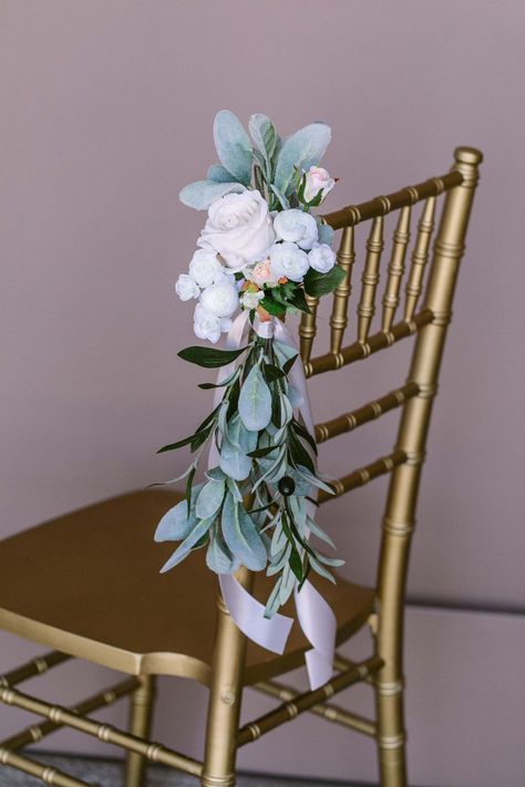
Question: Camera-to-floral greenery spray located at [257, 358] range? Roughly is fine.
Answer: 1.6 m

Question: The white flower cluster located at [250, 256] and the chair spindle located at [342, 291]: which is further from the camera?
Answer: The chair spindle

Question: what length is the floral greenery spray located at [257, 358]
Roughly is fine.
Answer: 0.4 m

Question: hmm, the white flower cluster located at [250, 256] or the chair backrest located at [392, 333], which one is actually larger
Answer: The chair backrest

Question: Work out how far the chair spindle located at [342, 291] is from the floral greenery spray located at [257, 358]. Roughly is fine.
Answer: 0.2 m

